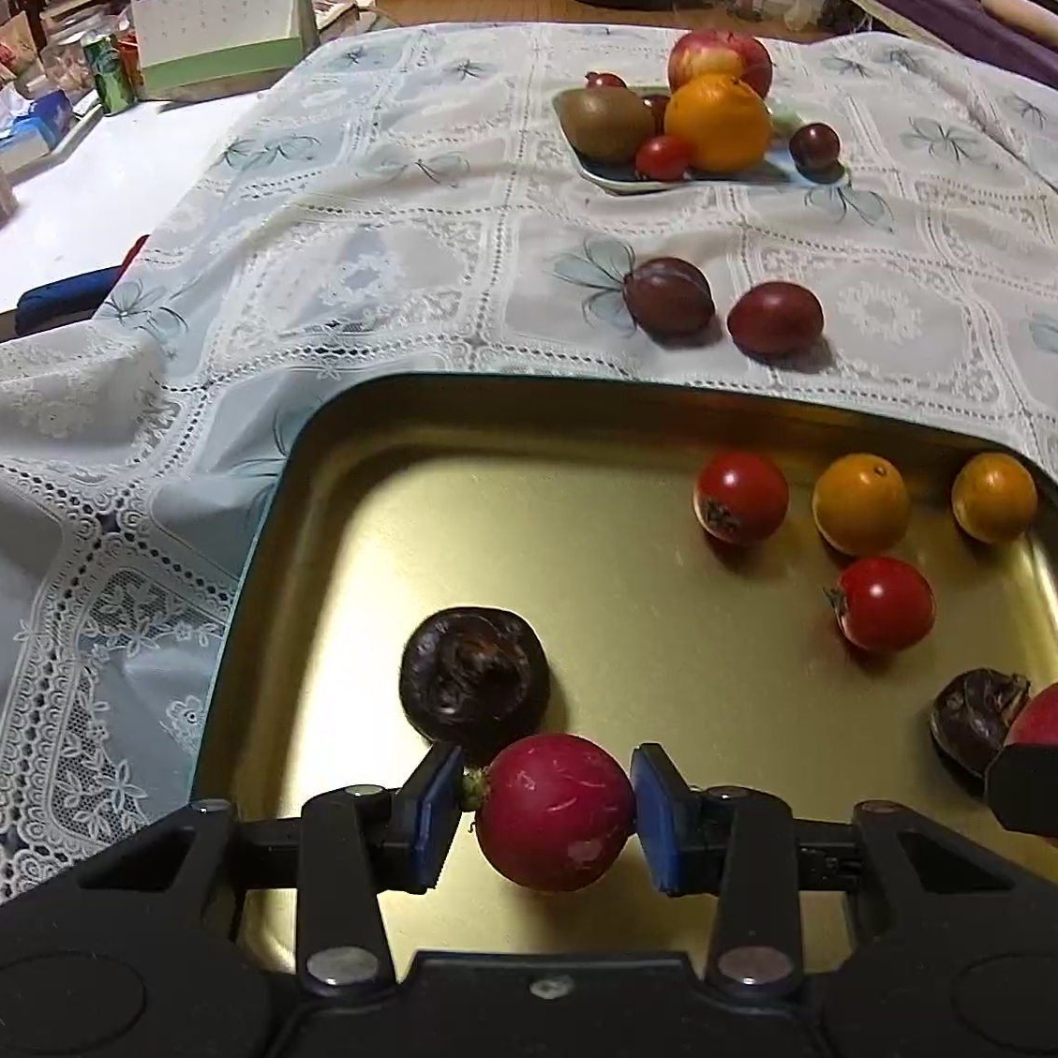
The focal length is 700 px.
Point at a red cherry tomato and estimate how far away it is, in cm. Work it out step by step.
Pixel: (740, 499)
Endpoints: (695, 492), (787, 505)
Size in pixels = sqrt((787 - 695)^2 + (505 - 492)^2) = 93 px
True size: about 3.3 cm
Depth = focal length * true size / size in pixels = 700 * 3.3 / 93 = 24.8 cm
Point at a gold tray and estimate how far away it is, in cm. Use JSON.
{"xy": [543, 499], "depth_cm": 25.5}
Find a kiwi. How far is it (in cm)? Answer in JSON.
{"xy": [604, 122], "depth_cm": 35.3}
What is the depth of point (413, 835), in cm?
10.6
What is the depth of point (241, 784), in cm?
19.1
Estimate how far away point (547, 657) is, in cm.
22.6
